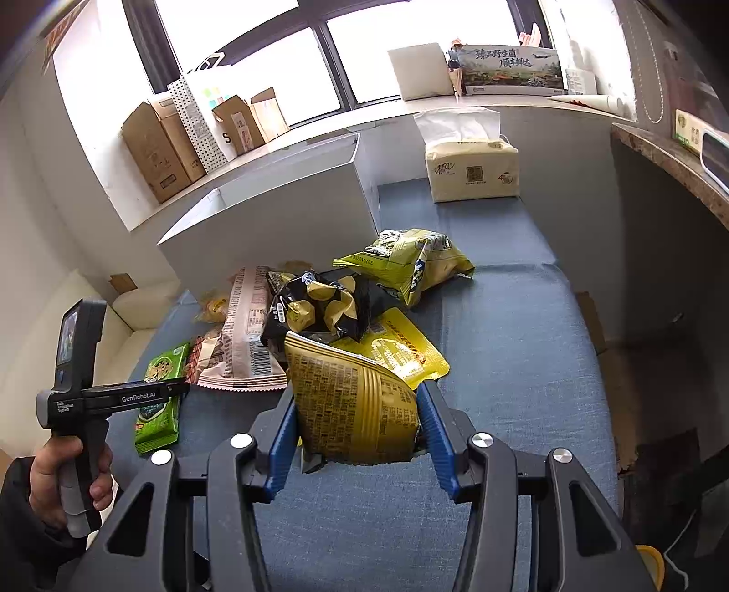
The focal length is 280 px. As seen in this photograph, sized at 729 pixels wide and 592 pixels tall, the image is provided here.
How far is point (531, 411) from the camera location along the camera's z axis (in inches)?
6.06

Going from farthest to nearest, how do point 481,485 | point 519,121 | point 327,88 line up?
point 327,88, point 519,121, point 481,485

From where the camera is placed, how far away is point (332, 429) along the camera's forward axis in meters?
0.094

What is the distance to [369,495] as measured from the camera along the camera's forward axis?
0.152m

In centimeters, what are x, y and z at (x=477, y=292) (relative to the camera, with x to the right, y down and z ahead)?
(10.9, -2.1, 24.1)

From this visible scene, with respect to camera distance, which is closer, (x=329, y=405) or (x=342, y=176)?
(x=329, y=405)

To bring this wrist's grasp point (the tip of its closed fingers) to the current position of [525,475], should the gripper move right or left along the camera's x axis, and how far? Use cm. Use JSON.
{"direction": "right", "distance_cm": 4.6}

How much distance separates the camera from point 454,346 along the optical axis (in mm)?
211

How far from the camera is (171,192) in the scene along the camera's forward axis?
0.788 meters

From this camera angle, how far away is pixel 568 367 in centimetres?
16.2

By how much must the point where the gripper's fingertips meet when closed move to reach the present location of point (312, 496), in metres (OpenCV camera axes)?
(-0.033, 0.087, 0.031)

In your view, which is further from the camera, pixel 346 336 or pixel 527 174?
pixel 527 174

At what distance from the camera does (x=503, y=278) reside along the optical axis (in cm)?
24.2

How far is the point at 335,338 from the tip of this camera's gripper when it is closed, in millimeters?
107

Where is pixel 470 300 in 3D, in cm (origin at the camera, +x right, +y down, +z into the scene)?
(10.0, -1.3, 23.6)

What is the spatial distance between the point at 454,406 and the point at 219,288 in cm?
33.5

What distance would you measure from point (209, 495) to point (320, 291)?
18.6cm

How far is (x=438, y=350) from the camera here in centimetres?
21.2

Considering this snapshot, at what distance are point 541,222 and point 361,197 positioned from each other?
17.03 inches

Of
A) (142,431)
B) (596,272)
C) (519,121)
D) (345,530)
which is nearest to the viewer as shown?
(345,530)

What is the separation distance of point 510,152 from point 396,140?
8.58 inches

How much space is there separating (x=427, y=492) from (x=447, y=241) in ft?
0.686

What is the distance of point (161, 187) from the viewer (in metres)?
0.774

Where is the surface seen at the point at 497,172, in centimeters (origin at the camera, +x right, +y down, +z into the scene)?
(19.1, -19.8, 31.8)

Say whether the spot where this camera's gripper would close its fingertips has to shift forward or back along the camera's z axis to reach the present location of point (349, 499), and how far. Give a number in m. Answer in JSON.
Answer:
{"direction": "forward", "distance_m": 0.023}

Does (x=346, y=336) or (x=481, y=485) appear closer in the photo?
(x=481, y=485)

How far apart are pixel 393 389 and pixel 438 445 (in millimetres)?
30
